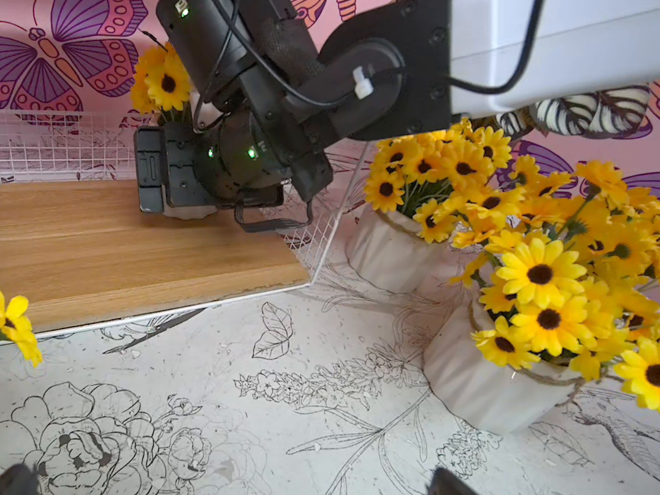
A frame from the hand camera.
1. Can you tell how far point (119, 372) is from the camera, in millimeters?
Looks like 252 mm.
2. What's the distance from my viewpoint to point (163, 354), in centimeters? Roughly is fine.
Maybe 28 cm.
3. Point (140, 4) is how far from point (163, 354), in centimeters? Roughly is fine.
Around 45 cm, point to point.
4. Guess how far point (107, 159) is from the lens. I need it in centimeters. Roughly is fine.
45 cm, roughly.
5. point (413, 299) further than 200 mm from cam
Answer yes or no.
Yes.
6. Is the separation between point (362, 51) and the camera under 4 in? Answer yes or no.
No.
